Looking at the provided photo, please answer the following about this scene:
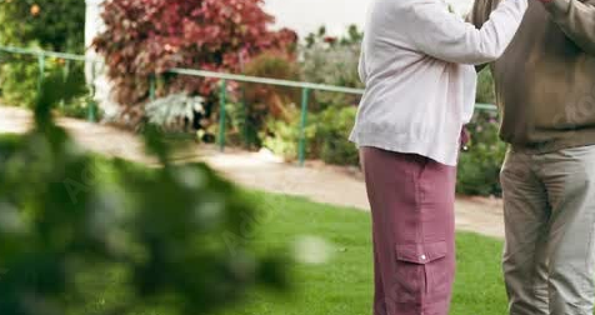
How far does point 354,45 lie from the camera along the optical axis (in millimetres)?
14100

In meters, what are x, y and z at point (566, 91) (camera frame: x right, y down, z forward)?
(1.00, -0.24, 4.48)

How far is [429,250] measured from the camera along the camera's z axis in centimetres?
437

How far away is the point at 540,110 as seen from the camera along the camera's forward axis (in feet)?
14.7

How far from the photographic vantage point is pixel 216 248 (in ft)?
3.35

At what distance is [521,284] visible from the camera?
4731 millimetres

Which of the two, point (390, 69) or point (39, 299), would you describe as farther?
point (390, 69)

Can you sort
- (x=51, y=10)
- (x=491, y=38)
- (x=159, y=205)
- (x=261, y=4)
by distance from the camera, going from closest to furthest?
(x=159, y=205)
(x=491, y=38)
(x=261, y=4)
(x=51, y=10)

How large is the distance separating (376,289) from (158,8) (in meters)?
11.0

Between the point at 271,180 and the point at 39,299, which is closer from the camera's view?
the point at 39,299

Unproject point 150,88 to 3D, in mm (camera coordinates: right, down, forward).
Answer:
(-1795, -856, 15267)

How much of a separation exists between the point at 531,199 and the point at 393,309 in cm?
73

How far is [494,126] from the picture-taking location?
37.8 feet

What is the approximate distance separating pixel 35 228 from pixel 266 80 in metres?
12.6

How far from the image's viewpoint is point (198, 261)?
0.99 metres

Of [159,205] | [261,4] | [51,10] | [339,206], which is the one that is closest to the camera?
[159,205]

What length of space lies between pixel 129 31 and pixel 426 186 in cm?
1158

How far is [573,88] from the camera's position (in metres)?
4.48

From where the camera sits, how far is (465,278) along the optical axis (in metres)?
7.42

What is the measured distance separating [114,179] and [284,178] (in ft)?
36.5

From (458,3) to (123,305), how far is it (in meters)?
13.0

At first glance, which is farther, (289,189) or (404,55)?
(289,189)

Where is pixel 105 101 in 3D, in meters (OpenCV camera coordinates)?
(-2.57, -0.75, 16.77)
